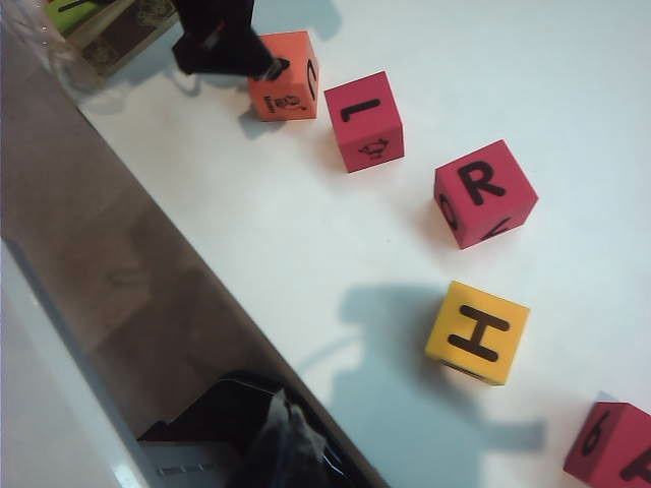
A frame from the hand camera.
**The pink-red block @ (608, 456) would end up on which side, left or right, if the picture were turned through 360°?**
Right.

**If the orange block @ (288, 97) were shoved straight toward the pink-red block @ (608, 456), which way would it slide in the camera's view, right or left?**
Right.

